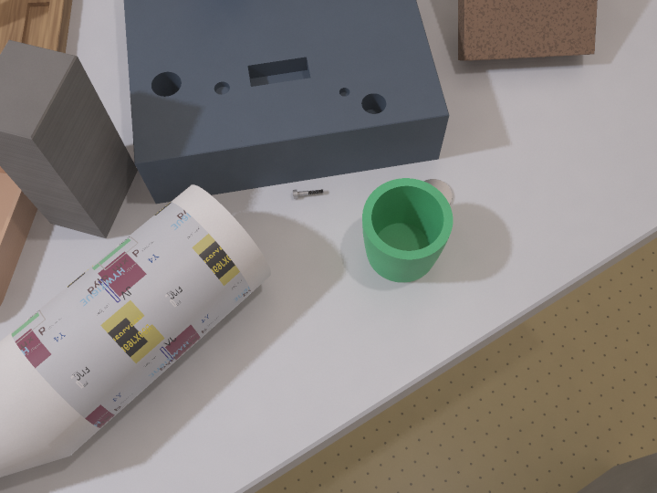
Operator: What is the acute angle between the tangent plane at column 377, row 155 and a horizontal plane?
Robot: 90 deg.
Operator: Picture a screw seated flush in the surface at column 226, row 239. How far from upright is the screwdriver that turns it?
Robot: 27 deg.
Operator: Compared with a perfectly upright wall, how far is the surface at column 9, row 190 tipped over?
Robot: 90 deg.
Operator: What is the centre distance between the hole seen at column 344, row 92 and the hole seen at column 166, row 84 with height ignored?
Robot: 4 inches.
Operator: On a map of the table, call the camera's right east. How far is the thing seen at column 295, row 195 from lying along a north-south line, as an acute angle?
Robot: 86 deg.
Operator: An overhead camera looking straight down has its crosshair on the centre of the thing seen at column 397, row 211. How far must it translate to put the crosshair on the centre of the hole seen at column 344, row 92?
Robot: 3 inches.
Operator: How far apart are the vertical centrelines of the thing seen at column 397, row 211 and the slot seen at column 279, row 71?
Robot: 5 inches.
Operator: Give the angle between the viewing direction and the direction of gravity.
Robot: 24 deg.
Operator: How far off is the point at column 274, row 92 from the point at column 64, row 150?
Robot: 5 inches.
